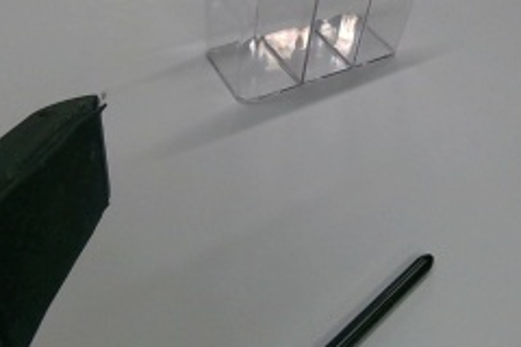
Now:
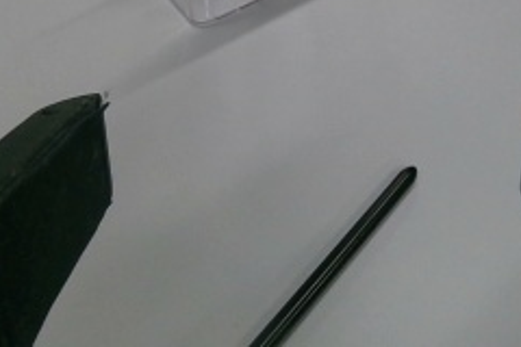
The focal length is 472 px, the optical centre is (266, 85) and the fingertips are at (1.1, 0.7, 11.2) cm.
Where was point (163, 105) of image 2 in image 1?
[203, 170]
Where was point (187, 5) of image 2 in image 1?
[235, 82]
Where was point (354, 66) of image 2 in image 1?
[381, 154]
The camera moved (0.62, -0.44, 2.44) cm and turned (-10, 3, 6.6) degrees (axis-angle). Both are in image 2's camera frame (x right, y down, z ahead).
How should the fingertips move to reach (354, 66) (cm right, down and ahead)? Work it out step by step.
Same point in image 1: (381, 154)
Lens distortion: small
Without the rotation = (381, 154) rotated by (10, -3, -6.6) degrees = (357, 59)
Disparity in y = 59 - 66 = -7 px, too small to triangulate
Estimated depth ~ 24.5 cm
Right of the camera = (x - centre x) * depth / focal length = (354 - 266) * 24.5 / 472 = 4.6 cm
Down from the camera = (y - centre y) * depth / focal length = (66 - 85) * 24.5 / 472 = -1.0 cm
Offset = (right, down, depth) - fingertips = (4.6, -1.0, 24.5) - (1.1, 0.7, 11.2) = (3.5, -1.7, 13.3) cm
If I closed now, would that point be between the fingertips? no
